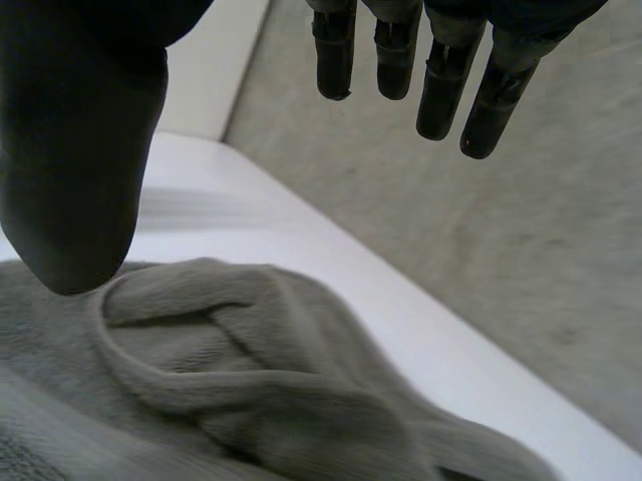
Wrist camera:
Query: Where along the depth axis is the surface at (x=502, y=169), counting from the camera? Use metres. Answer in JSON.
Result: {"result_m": 0.566}
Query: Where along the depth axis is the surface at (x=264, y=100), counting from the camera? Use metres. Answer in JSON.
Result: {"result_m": 0.859}
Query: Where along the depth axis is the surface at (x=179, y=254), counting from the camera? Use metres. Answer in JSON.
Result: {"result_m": 0.427}
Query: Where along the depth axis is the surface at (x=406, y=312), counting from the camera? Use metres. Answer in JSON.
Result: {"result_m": 0.547}
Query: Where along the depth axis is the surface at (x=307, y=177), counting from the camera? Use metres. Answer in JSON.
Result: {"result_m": 0.791}
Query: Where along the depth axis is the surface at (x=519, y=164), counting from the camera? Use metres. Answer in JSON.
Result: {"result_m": 0.552}
